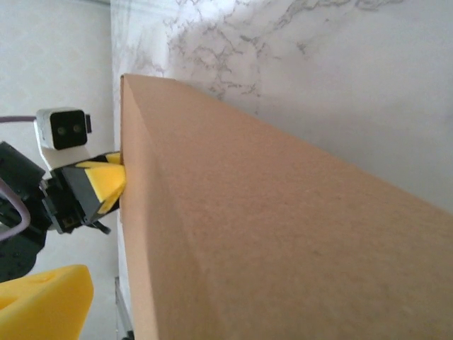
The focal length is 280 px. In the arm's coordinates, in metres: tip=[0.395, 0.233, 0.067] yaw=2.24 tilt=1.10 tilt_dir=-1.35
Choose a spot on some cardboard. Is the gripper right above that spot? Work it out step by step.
Cardboard: at (260, 237)
Going straight down, the gripper lands at: (335, 255)
Error right in the image ≈ 0.034 m, ignoring height (the point only appears left of the landing spot because of the viewpoint)
Error up in the image ≈ 0.024 m
Image right, in the arm's axes = (cos(yaw), sin(yaw)) = (cos(2.24), sin(2.24)) = (-0.620, 0.784)
Image up, in the arm's axes = (-sin(yaw), cos(yaw)) = (-0.784, -0.620)
Move = error right × image right + error up × image up = 0.034 × (-0.620, 0.784) + 0.024 × (-0.784, -0.620) = (-0.040, 0.012) m
Target = tip + move = (0.395, 0.233) + (-0.040, 0.012) = (0.355, 0.245) m
Distance to move = √((-0.040)² + 0.012²) = 0.042 m
Lined up (within 0.02 m)? 0.042 ≥ 0.02, so no
